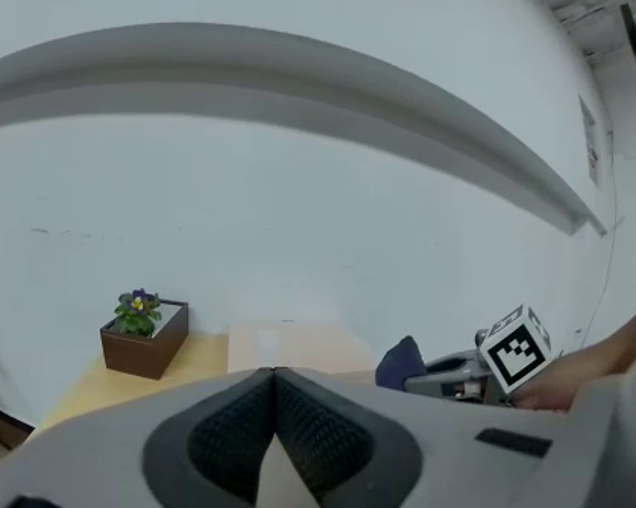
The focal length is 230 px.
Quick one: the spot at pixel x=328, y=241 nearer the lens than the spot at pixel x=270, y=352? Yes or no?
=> No
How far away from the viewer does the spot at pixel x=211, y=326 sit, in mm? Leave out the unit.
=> 560
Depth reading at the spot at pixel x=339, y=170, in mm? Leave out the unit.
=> 606
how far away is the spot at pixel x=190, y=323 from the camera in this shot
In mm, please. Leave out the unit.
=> 541
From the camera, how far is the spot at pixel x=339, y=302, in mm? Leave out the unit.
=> 662
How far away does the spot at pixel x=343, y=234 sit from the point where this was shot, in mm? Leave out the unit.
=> 635
